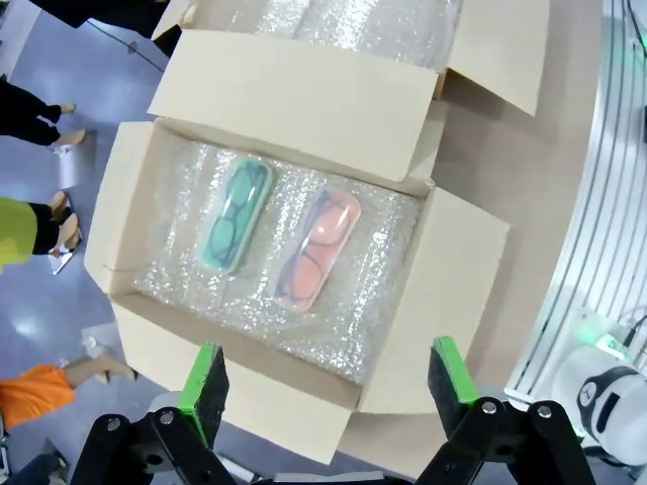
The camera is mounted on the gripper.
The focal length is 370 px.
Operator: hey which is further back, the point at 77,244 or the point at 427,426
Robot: the point at 77,244
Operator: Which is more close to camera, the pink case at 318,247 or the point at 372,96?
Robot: the point at 372,96
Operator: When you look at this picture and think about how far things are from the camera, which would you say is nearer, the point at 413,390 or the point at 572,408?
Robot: the point at 413,390
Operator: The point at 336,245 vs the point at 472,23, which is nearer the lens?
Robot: the point at 472,23
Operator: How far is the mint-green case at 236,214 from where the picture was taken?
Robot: 49.0cm
